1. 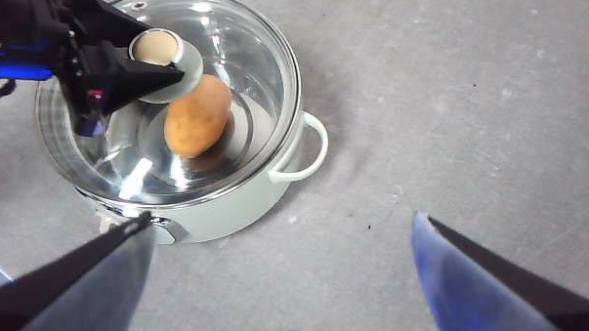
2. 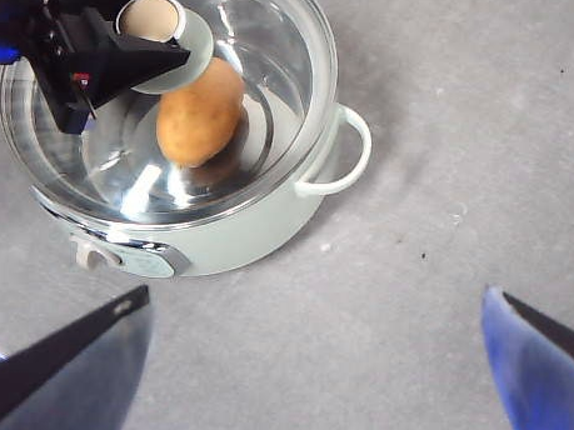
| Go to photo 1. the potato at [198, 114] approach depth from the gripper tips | 30cm |
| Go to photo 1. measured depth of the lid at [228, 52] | 48cm |
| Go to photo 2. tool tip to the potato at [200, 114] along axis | 30cm |
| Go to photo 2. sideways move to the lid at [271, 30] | 4cm to the left |
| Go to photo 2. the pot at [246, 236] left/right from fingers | 5cm to the left |
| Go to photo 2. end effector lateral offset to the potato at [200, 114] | 9cm to the left |
